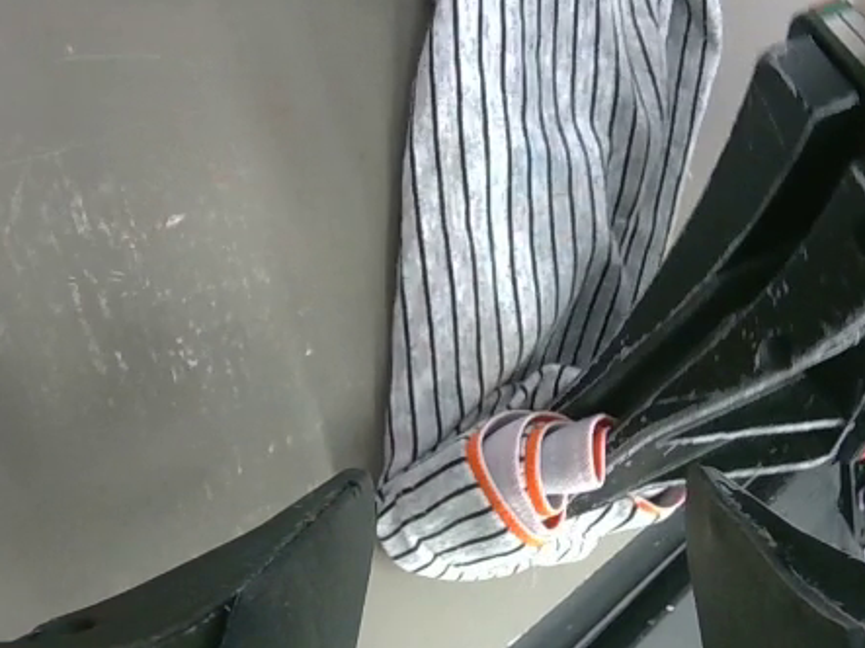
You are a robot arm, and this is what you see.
distance from fingertips to the striped cloth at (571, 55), in mm? No need to be exact.
=> I'd put it at 126 millimeters.
